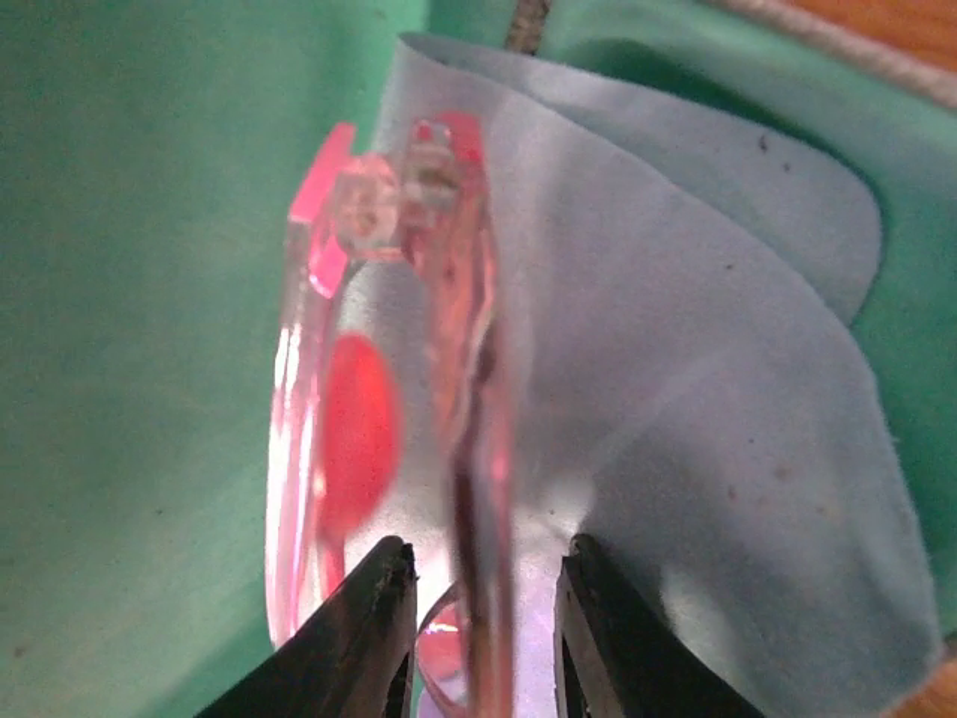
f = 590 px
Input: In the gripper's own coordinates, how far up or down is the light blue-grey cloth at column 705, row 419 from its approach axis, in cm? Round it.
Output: 3 up
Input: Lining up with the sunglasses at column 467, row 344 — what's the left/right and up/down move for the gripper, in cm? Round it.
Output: 0 left and 3 up
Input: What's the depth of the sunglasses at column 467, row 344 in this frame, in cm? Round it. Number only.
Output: 9
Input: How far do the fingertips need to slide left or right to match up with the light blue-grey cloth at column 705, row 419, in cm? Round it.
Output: 3 right
